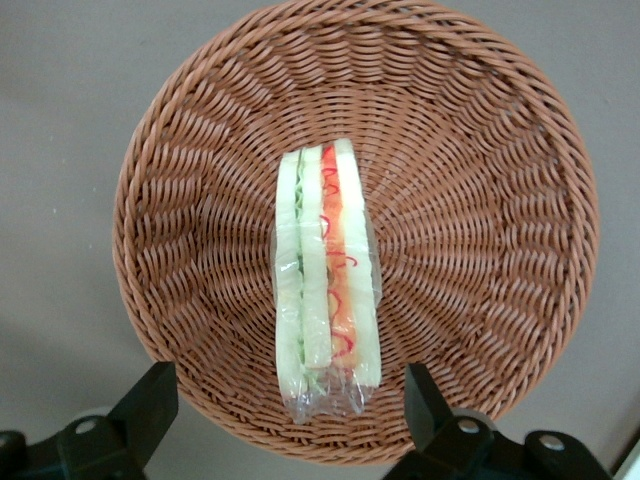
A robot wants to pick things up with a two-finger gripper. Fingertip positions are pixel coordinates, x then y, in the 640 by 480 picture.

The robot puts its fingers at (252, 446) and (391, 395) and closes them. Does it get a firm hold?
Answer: No

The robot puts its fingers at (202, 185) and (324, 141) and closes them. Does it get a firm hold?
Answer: No

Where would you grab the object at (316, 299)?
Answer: [[242, 300], [411, 310]]

